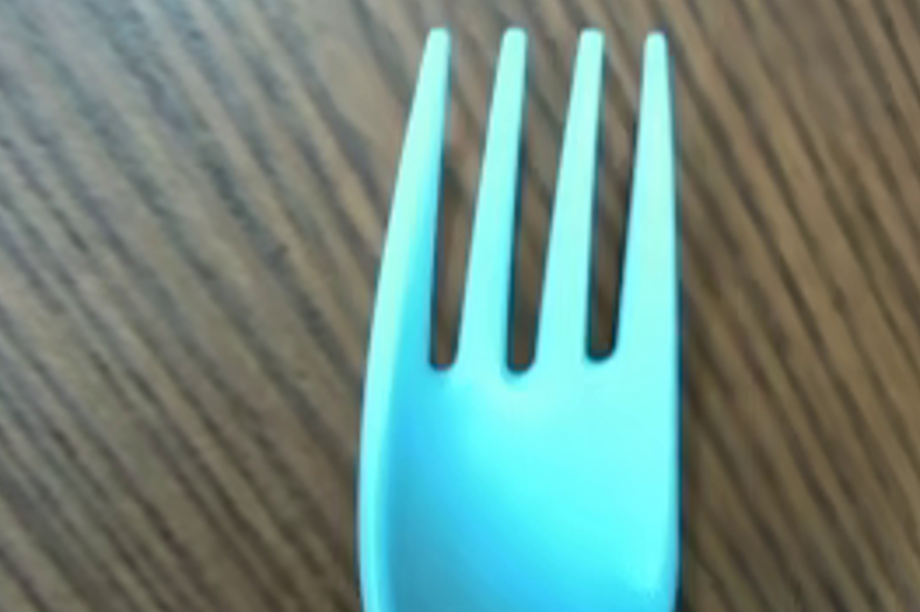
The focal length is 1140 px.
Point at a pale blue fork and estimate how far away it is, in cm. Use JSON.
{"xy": [522, 459], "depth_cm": 9.2}
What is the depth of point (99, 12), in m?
0.08
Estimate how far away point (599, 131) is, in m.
0.09
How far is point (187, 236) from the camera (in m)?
0.09
